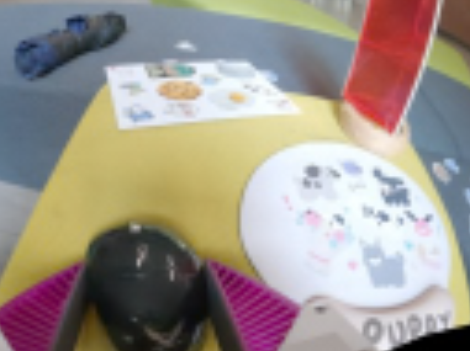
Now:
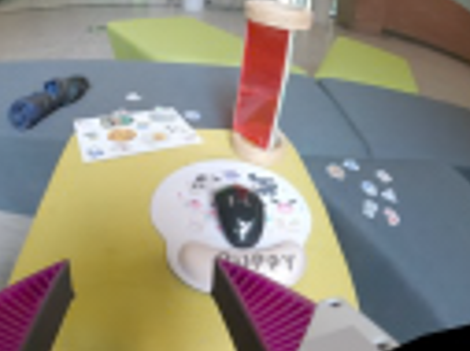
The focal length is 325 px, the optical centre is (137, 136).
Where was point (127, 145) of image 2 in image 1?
[190, 107]
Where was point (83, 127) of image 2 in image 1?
[119, 76]
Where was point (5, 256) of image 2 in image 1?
[5, 241]
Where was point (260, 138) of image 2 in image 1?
[388, 115]
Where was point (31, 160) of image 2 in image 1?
[42, 122]
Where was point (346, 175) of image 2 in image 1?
[450, 178]
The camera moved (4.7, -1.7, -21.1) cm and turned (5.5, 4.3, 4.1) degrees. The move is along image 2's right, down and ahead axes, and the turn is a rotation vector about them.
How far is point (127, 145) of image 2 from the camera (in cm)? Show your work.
Same point in image 1: (190, 107)
Lens distortion: small
Without the rotation = (190, 107) rotated by (-5.5, -4.3, -4.1) degrees = (164, 136)
Parallax in x = 164 - 127 = 37 px
Pixels from centre = 164 - 137 = 27 px
Depth = (focal length * move right - pixels from centre * move ahead) / parallax = (325 * 4.7 - 27 * (-21.1)) / 37 = (1527.5 - (-569.7)) / 37 = 2097.2 / 37 = 56.7 cm
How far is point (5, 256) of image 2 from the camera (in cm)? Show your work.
Same point in image 1: (5, 241)
Lens distortion: too large to triangulate
Depth by eye ≈ 83.9 cm
